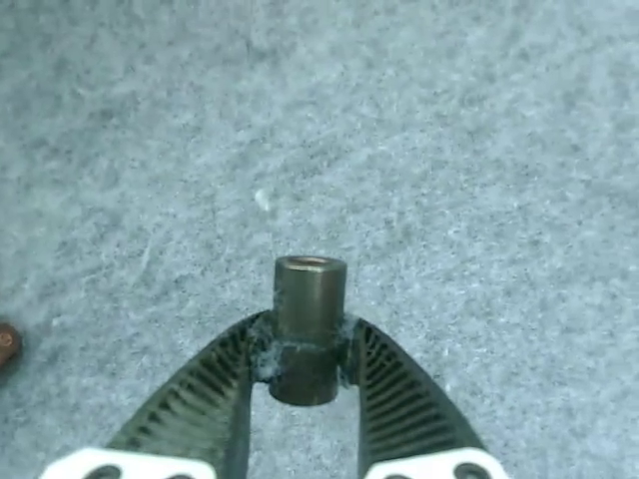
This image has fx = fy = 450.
From the lens, the dark sleeve at column 311, row 289 is about 104 millimeters away.
From the lens, point column 168, row 298 is about 186 millimeters away.
From the lens, point column 263, row 300 is about 182 millimeters away.
